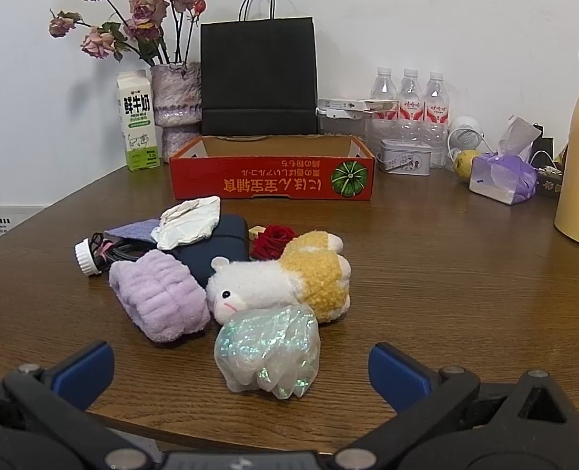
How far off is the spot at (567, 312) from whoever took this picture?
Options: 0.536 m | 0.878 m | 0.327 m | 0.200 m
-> 0.327 m
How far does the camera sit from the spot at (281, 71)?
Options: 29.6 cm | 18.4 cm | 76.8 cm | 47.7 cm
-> 76.8 cm
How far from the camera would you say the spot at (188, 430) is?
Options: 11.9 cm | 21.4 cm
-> 21.4 cm
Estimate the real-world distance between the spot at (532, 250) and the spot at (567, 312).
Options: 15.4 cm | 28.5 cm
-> 15.4 cm
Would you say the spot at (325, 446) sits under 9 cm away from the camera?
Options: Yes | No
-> No
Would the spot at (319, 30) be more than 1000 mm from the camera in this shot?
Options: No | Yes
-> No
